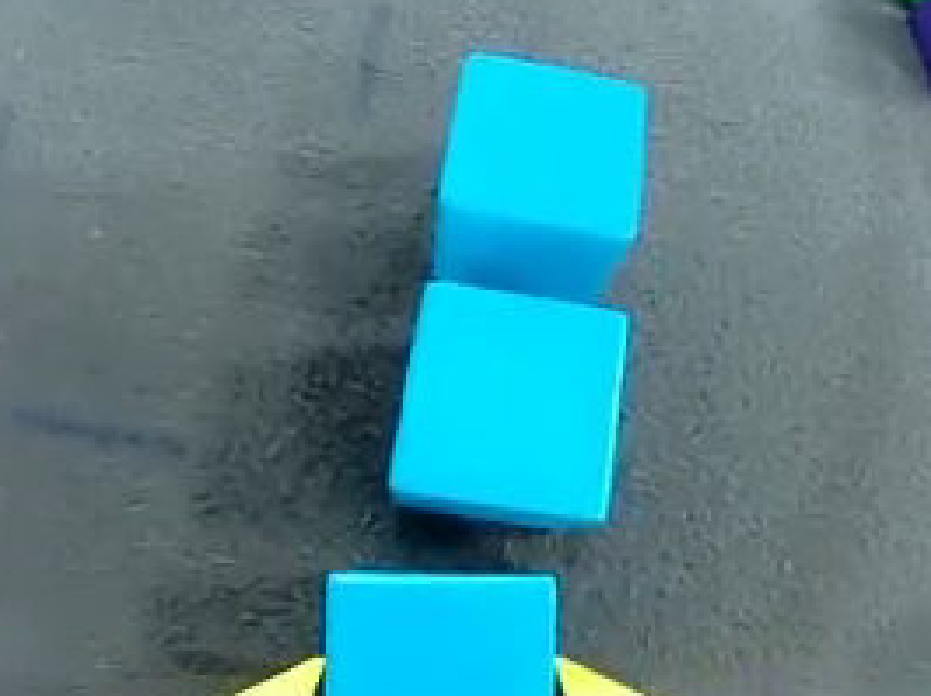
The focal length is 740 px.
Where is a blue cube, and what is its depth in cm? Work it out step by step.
Location: (537, 208)
Endpoints: (446, 164), (642, 196)
Span in the image = √((642 − 446)² + (196 − 164)²) = 199 px
Real span ≈ 3.1 cm
Depth = focal length × real span / span in the image = 740 × 3.1 / 199 = 11.5 cm
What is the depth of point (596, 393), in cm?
10.2
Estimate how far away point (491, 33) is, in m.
0.150
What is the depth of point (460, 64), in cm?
14.7
